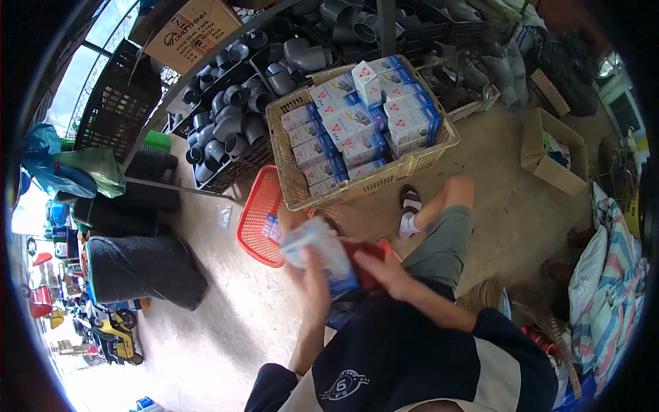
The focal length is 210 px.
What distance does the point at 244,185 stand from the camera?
1.275 m

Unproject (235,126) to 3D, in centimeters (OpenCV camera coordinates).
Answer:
(-44.5, -38.1, 82.8)

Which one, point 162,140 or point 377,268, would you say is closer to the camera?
point 377,268

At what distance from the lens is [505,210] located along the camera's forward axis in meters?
0.848

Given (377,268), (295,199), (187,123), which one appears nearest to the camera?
(377,268)

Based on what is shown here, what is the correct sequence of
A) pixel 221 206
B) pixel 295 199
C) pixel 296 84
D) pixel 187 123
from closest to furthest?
pixel 295 199 < pixel 296 84 < pixel 187 123 < pixel 221 206

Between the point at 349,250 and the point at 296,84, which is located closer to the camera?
the point at 349,250

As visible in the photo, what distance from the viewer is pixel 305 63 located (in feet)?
2.538

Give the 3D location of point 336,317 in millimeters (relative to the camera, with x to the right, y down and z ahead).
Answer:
(6, 264, 472)

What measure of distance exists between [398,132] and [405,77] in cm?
18.8

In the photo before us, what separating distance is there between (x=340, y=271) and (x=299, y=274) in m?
0.060

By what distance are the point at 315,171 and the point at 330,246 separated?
435 millimetres

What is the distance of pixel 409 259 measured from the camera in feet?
1.899

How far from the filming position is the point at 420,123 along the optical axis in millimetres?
467

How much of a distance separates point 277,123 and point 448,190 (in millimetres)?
578

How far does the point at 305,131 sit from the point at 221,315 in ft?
4.533

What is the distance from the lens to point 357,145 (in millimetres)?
594

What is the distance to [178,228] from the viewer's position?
1.321m

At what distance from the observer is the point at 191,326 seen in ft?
4.227

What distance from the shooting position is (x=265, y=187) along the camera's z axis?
102.6cm

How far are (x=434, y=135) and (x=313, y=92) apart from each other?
15.09 inches

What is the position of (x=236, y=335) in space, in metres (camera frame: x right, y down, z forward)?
(-0.698, 0.907, 1.204)

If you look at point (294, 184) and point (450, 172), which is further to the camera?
point (450, 172)
